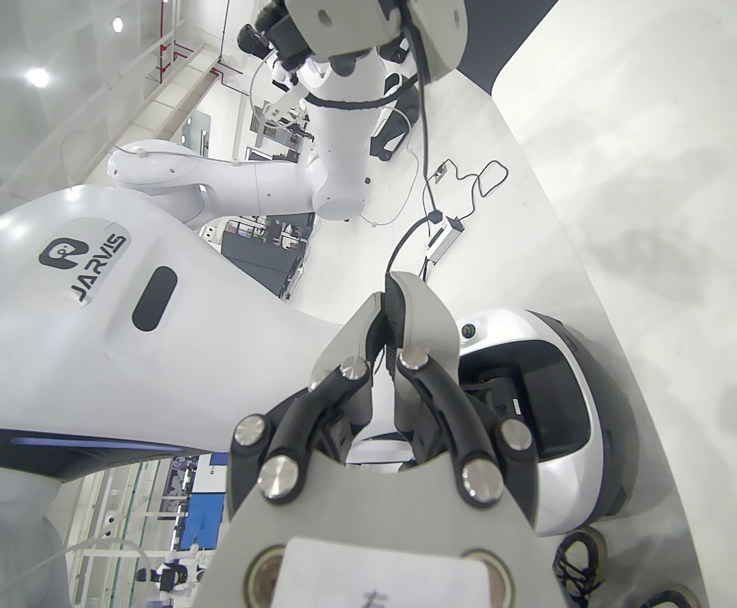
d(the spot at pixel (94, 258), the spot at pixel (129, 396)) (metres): 0.122
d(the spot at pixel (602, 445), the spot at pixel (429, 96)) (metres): 2.703
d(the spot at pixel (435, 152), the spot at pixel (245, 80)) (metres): 5.356
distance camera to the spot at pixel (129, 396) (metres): 0.218
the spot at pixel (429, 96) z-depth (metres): 2.363
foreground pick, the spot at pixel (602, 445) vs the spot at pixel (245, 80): spot at pixel (602, 445)
